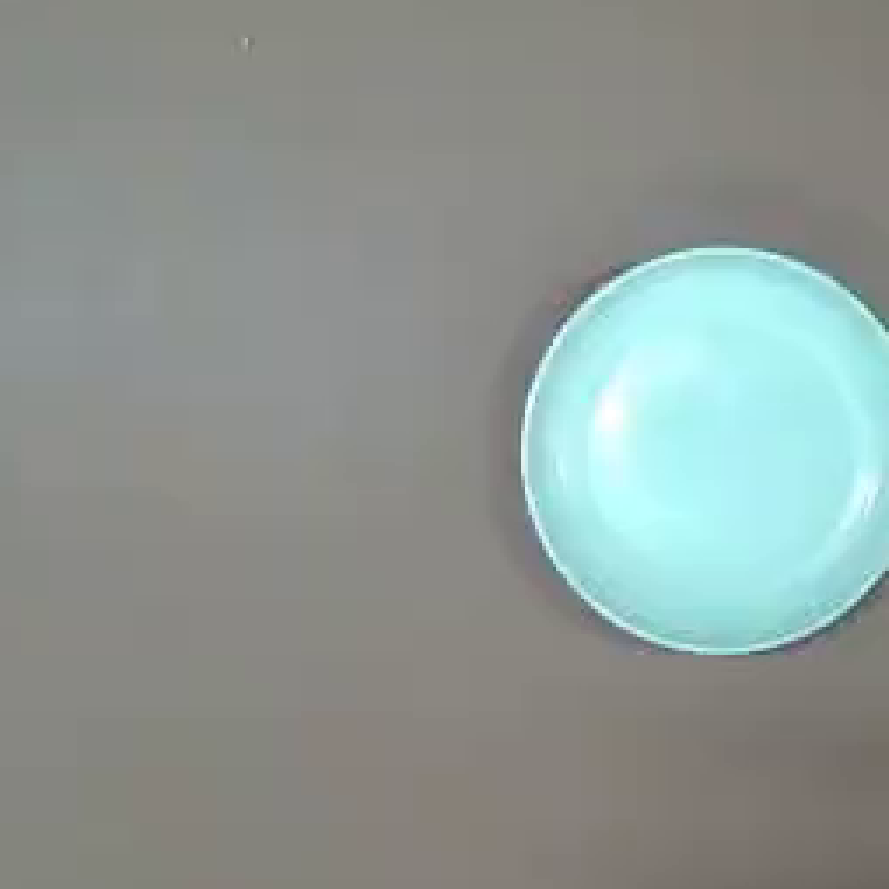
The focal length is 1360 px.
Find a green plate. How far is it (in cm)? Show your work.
Pixel: (726, 421)
Endpoints: (722, 250), (722, 652)
Apparent span = 652 - 250 = 402 px
Actual span ≈ 19.9 cm
Depth = focal length × actual span / apparent span = 1360 × 19.9 / 402 = 67.3 cm
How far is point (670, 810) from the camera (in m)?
0.712
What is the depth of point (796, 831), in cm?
71.6
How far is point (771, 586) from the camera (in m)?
0.688
